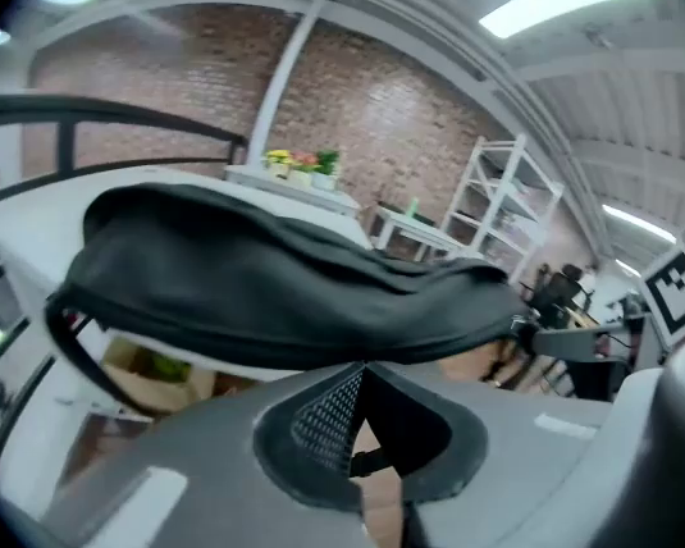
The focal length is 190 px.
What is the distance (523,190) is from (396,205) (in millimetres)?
1392

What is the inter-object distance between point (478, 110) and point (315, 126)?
6.130ft

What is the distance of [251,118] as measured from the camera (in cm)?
142.7

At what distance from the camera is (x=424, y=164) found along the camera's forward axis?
5.876 feet

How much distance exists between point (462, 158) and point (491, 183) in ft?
1.675

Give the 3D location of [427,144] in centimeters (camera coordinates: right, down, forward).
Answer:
(86.8, -138.7, 168.2)

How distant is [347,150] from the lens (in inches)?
66.04

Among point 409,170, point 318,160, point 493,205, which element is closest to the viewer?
point 318,160

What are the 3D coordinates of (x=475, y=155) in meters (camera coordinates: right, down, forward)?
(1.513, -1.386, 1.702)

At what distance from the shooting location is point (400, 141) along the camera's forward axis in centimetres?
166.2

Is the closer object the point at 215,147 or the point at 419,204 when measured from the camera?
the point at 215,147

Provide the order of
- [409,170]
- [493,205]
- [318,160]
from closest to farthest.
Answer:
[318,160] → [493,205] → [409,170]

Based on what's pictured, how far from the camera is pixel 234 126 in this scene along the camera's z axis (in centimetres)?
143.7

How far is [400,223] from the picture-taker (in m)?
1.486

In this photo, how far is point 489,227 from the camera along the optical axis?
1.570 m

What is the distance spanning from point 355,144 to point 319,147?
13.70 inches

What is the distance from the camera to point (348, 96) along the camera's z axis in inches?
55.69

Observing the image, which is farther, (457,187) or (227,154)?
(457,187)

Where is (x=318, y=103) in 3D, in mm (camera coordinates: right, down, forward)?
(-263, -1566, 1425)

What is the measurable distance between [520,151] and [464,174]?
72.5cm

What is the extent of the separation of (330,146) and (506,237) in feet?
6.940

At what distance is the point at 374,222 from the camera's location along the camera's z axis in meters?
2.028

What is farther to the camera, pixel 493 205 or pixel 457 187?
pixel 457 187
